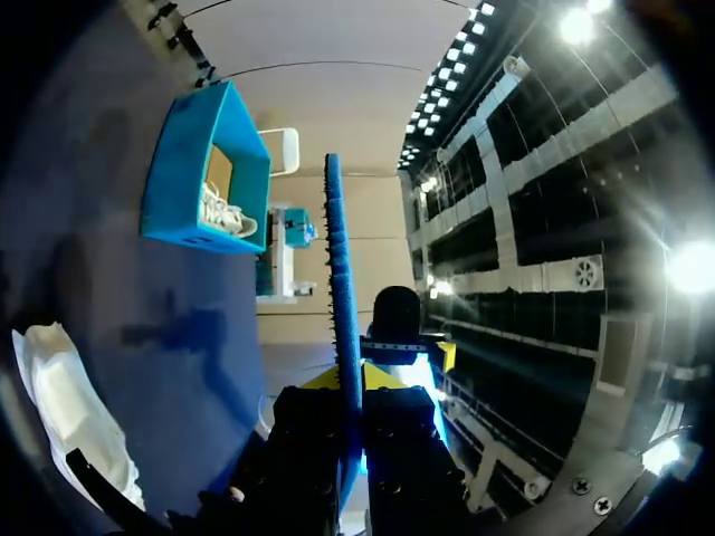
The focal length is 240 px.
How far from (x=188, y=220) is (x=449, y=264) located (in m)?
6.146

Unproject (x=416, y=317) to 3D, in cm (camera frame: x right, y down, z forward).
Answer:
(8.6, 6.2, 32.1)

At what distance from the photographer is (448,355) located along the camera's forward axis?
213 millimetres

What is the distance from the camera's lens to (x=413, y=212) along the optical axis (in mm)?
7000

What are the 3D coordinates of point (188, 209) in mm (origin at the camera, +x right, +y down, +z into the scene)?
(-251, -97, 281)

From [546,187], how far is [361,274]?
11.762ft

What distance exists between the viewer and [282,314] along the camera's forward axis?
2172mm

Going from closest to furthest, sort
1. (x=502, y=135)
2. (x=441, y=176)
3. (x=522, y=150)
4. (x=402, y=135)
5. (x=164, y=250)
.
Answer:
(x=164, y=250), (x=402, y=135), (x=522, y=150), (x=502, y=135), (x=441, y=176)

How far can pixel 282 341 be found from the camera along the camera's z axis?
210.7cm

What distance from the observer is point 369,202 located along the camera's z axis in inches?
101.49

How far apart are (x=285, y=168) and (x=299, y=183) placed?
61.7 cm

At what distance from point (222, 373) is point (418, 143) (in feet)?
22.557

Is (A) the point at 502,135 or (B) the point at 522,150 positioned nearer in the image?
(B) the point at 522,150

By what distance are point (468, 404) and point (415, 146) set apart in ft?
23.306

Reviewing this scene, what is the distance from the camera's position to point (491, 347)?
14.397 ft

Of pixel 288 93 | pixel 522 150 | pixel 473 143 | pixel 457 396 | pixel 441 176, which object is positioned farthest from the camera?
pixel 441 176

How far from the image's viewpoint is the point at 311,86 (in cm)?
152.2

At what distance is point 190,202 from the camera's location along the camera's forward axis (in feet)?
0.923

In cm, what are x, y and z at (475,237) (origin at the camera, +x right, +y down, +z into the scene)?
(273.5, -82.7, 484.3)

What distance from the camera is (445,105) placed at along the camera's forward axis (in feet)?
14.053

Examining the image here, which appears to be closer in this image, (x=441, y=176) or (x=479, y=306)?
(x=479, y=306)

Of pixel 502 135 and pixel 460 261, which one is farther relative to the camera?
pixel 460 261

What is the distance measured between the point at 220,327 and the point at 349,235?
77.62 inches
